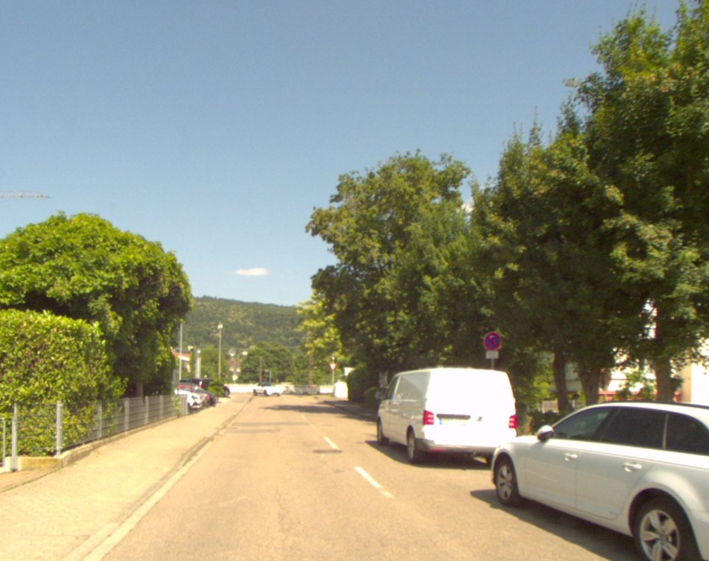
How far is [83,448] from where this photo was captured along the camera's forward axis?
35.5ft

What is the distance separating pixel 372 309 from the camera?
31245mm

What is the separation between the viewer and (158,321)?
16741 millimetres

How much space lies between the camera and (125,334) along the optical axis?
13.3m

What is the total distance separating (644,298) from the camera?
35.9ft

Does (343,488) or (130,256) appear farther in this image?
(130,256)

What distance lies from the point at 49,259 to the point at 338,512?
8.42 metres

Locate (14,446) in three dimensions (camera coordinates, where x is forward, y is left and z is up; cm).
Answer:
(892, 603, -284)

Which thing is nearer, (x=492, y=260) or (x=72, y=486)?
(x=72, y=486)

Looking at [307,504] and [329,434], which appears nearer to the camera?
[307,504]

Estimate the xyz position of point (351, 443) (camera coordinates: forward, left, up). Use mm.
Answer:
(19083, 194, -5557)

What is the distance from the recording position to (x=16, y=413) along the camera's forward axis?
9126mm

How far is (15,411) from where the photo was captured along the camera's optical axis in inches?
359

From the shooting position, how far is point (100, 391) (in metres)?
11.9

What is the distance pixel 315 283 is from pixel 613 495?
90.5 feet

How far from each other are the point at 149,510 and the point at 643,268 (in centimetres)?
966

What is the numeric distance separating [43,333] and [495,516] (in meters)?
7.99

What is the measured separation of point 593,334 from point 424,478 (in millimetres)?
4479

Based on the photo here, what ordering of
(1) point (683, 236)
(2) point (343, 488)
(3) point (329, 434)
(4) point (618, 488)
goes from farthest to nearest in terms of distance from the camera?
(3) point (329, 434) > (1) point (683, 236) > (2) point (343, 488) > (4) point (618, 488)

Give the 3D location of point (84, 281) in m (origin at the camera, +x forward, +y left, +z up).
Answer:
(11.54, 5.77, 0.01)

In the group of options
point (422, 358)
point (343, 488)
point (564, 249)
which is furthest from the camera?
point (422, 358)

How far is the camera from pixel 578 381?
14053 millimetres

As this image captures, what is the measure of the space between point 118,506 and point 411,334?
1789 centimetres
